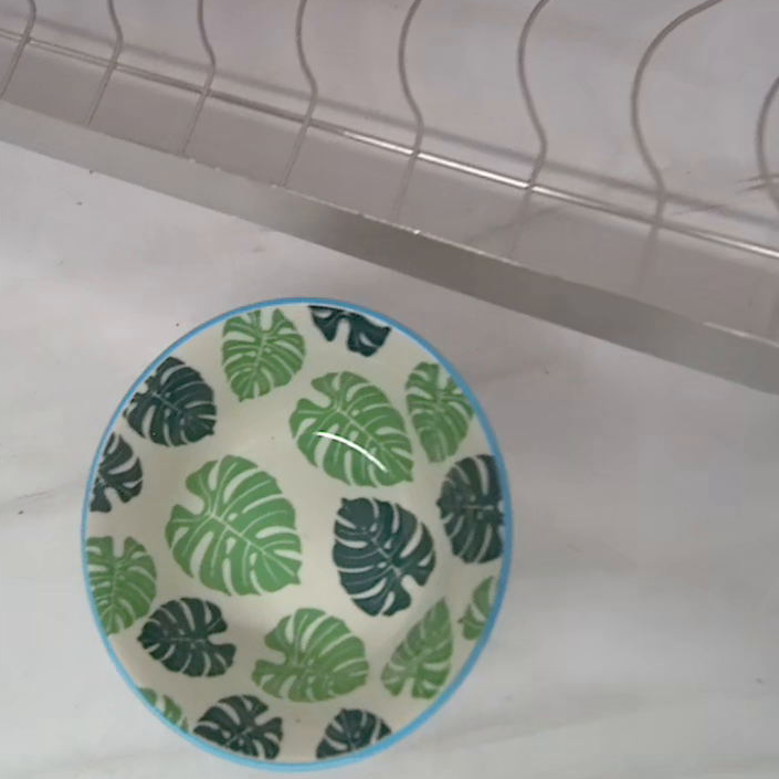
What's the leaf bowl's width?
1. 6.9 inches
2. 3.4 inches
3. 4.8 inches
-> 3
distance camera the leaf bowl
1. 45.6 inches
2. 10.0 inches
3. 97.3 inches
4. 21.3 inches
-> 2
